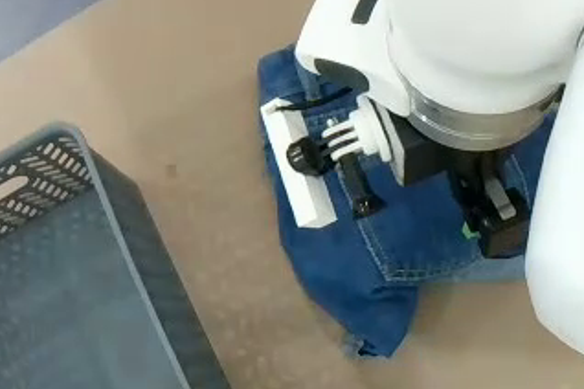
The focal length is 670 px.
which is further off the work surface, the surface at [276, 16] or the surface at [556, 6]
Of the surface at [276, 16] and the surface at [556, 6], the surface at [556, 6] is higher.

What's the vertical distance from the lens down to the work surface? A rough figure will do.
The camera is 0.54 m above the work surface.

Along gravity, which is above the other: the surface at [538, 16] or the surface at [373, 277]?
Of the surface at [538, 16] and the surface at [373, 277], the surface at [538, 16] is higher.

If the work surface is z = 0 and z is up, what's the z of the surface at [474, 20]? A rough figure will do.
Measured up from the work surface, the surface at [474, 20] is at 0.33 m.

